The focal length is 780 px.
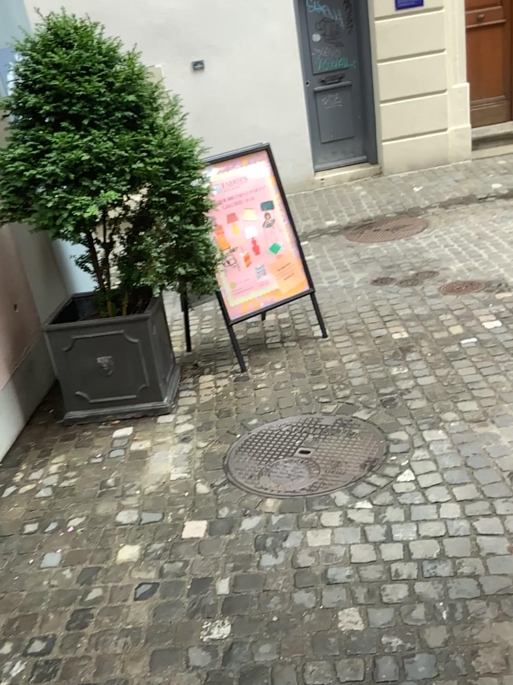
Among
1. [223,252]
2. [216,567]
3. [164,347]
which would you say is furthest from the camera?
[223,252]

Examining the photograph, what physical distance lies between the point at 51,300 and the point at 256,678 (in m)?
2.72

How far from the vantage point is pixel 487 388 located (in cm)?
366

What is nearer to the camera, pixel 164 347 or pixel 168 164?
pixel 168 164

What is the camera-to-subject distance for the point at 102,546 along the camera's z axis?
295cm

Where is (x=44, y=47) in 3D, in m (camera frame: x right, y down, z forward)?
(-0.97, -1.34, 3.59)

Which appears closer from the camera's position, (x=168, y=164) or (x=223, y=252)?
(x=168, y=164)

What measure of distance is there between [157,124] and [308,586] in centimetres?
220

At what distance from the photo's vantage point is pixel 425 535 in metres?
2.71

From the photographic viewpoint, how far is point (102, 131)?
3.51 m

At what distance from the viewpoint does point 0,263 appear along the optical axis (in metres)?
3.95

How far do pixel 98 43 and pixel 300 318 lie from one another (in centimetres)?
203

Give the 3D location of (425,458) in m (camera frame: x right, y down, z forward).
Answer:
(0.69, 0.47, 3.17)

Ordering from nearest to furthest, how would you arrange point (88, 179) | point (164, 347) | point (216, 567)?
point (216, 567) → point (88, 179) → point (164, 347)

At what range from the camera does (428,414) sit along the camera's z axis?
3.51 meters

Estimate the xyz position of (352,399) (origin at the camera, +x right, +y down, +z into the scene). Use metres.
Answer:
(0.46, 0.28, 3.78)

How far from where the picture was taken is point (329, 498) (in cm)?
302

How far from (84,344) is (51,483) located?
75 centimetres

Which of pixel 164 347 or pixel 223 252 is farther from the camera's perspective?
pixel 223 252

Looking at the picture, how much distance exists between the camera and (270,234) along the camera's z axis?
446 cm

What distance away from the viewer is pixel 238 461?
11.1ft

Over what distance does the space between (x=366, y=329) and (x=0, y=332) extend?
2.06 metres

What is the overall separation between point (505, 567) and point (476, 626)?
0.91 ft
